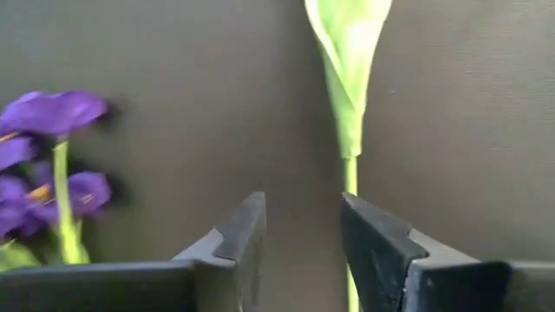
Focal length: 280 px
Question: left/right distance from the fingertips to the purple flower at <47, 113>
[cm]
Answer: Left 10.7 cm

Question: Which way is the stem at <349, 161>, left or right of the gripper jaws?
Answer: Right

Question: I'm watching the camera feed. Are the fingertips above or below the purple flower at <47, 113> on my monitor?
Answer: Below

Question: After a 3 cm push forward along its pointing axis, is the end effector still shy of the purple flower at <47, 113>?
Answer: No

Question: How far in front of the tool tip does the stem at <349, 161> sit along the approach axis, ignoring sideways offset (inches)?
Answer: 0.9 in

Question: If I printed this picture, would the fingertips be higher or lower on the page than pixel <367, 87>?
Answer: Lower

